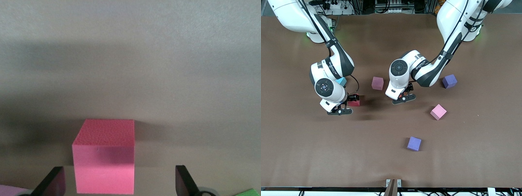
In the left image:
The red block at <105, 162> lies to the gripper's left.
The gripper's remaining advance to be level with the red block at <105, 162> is 1.7 centimeters.
